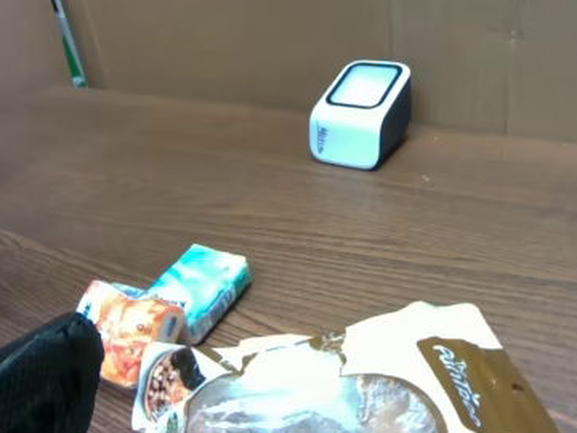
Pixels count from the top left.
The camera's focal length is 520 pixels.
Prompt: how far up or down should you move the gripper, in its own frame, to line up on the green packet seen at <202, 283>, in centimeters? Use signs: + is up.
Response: -17.1

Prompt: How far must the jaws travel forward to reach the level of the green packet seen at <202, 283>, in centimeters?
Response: 22.8

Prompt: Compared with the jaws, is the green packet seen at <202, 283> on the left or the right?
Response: left

